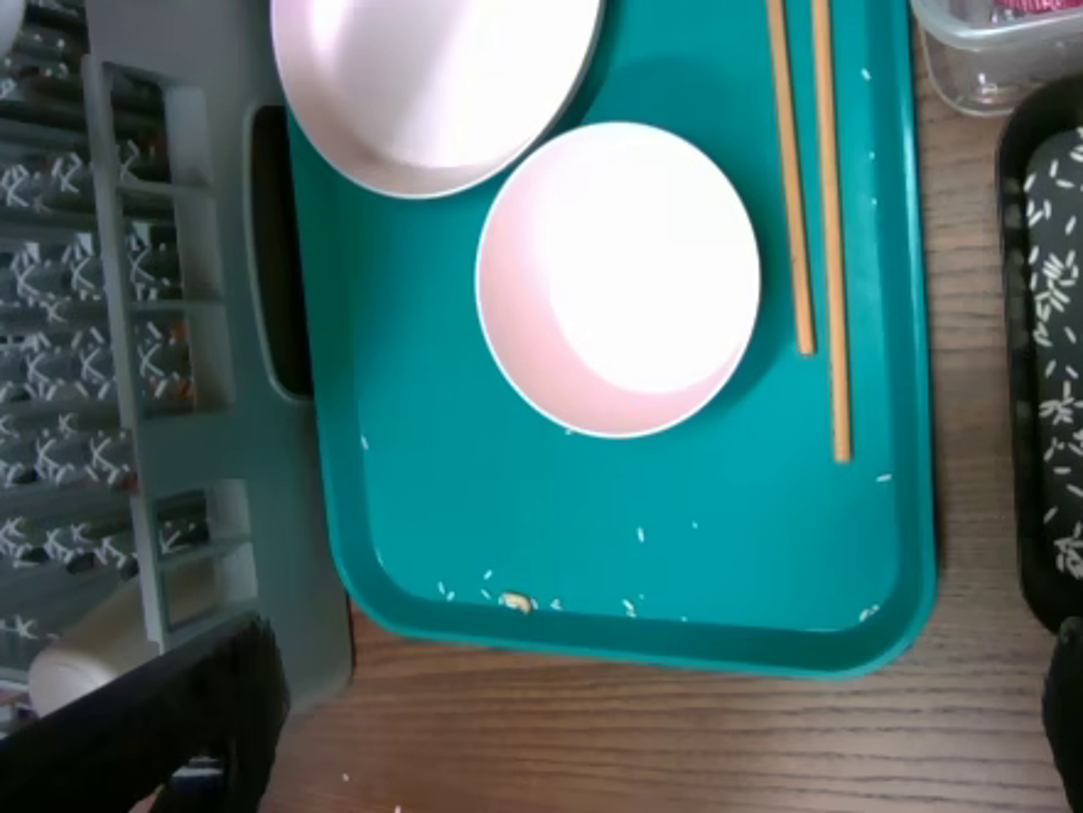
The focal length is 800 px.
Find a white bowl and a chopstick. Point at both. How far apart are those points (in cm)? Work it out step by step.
White bowl: pixel (615, 251), depth ≈ 34.6 cm
Chopstick: pixel (801, 271), depth ≈ 31.9 cm
Offset across the image ≈ 7.7 cm
Depth offset = 34.6 − 31.9 = 2.7 cm
Total distance = √(offset across the image² + depth offset²) = √(7.7² + 2.7²) = 8.2 cm
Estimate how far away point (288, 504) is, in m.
0.408
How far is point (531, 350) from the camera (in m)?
0.336
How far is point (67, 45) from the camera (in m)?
0.332
